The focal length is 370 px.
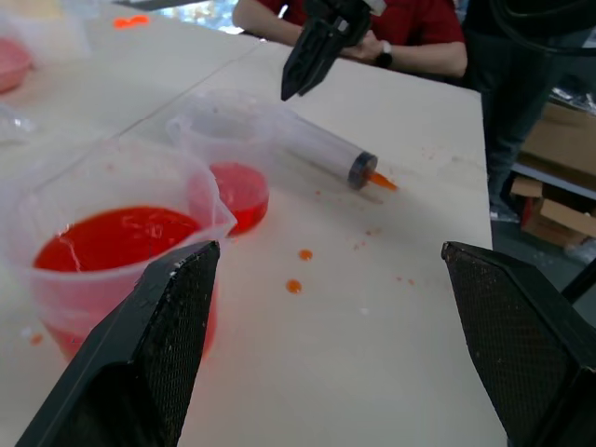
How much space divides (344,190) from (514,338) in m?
0.297

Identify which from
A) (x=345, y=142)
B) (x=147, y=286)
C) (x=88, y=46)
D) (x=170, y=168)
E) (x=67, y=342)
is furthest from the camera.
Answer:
(x=88, y=46)

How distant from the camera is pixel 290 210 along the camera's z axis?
13.00 inches

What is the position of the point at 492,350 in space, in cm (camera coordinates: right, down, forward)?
(4.2, 2.7, 7.8)

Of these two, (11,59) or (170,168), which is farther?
(11,59)

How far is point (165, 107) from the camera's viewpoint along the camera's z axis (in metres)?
0.432

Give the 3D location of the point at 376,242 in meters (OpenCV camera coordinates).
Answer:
(0.069, 0.015, 0.316)

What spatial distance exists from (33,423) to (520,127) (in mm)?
1257

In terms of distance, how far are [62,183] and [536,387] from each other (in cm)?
21.8

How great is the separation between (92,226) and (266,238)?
135 mm

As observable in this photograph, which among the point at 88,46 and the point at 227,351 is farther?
the point at 88,46

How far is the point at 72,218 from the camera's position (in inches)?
7.72

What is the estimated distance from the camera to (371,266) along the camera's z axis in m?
0.293

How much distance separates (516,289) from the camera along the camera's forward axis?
71 mm

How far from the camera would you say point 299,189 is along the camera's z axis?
354mm

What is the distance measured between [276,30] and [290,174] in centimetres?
73.9

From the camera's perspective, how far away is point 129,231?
0.204 m

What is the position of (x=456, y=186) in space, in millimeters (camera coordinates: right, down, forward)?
(174, -42, 396)

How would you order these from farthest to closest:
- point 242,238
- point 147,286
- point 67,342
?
point 242,238 > point 67,342 > point 147,286

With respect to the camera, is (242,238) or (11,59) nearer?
(242,238)

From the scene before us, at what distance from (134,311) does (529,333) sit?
0.235 feet

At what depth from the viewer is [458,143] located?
469 mm

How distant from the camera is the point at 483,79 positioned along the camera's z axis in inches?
38.74
